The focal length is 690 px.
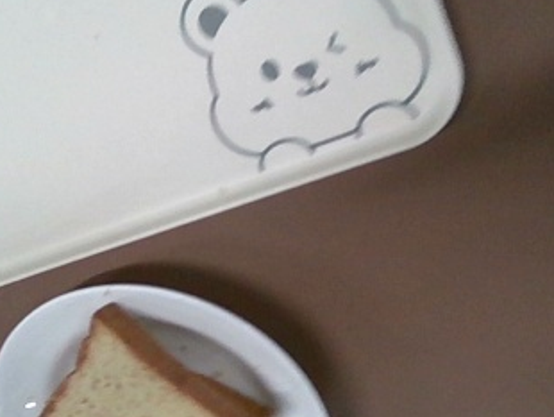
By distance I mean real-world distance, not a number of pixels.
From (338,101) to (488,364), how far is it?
17.6cm

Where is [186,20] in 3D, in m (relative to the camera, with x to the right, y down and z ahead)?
(-0.046, -0.096, 0.351)

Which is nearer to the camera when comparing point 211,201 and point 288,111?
point 288,111

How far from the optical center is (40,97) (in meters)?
0.382

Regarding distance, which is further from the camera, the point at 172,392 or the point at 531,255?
the point at 172,392

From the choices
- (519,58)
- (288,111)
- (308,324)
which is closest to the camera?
(519,58)

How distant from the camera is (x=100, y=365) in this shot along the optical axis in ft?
1.339

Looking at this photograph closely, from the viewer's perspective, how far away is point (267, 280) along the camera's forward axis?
1.331 ft

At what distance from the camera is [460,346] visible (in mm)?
401

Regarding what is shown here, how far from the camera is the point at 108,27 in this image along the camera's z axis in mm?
360

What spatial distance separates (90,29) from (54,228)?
0.410ft

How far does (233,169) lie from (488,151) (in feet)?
0.436

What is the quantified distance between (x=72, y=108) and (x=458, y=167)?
0.211 m

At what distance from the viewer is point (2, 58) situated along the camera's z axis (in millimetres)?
377

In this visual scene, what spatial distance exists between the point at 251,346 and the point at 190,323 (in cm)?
3.8

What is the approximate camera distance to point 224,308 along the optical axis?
0.419 metres

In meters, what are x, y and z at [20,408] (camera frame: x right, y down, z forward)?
(-0.171, 0.133, 0.449)

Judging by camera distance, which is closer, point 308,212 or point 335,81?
point 335,81

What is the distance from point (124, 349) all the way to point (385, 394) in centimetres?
15.9

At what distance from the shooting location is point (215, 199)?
1.273 feet

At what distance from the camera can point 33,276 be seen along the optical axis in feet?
1.424

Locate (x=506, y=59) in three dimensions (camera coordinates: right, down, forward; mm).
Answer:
(109, -71, 336)

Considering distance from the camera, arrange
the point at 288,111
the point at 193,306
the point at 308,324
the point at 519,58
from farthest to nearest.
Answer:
the point at 308,324
the point at 193,306
the point at 288,111
the point at 519,58
